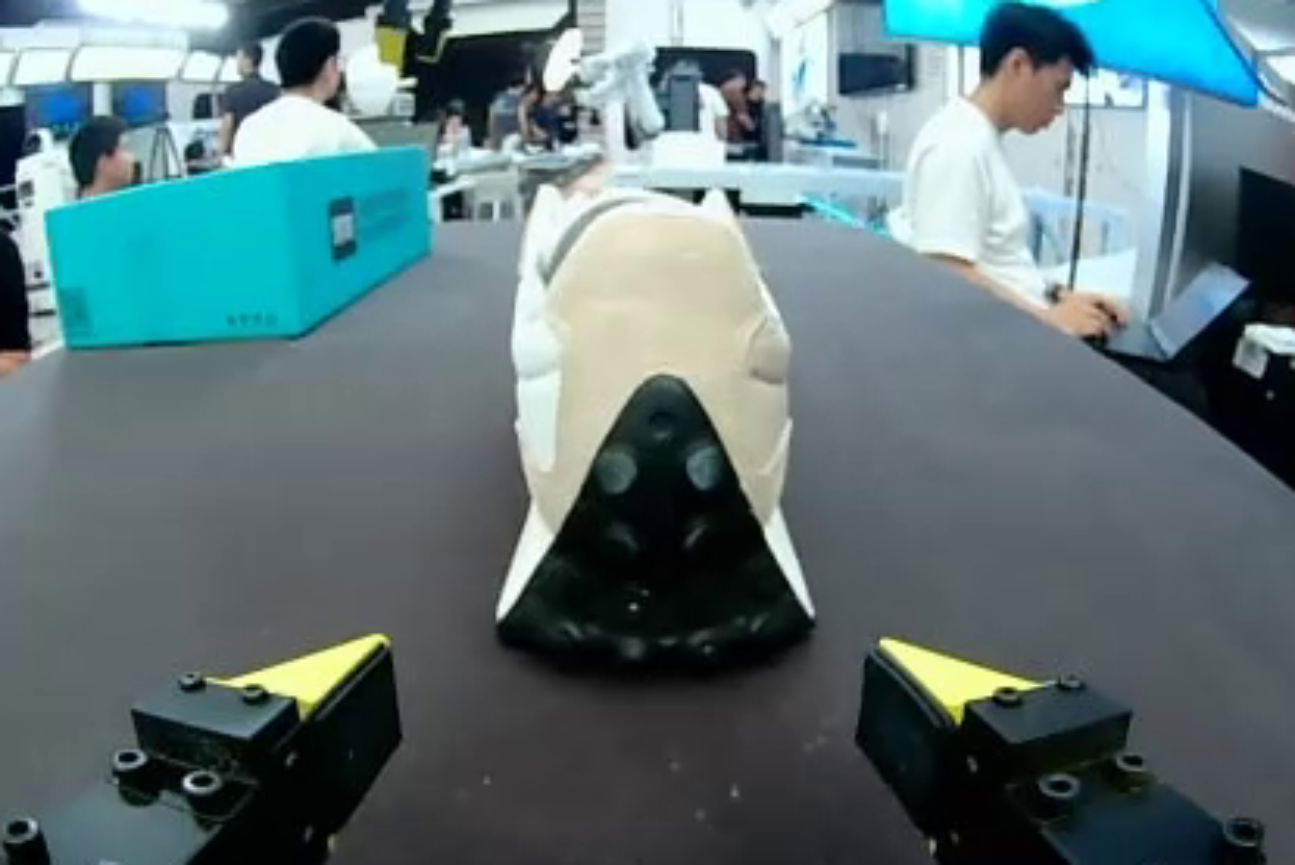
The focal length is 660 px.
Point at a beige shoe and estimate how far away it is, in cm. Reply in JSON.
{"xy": [647, 329], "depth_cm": 15.2}
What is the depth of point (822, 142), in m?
5.705
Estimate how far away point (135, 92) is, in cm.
437.0
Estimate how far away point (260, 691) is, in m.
0.073
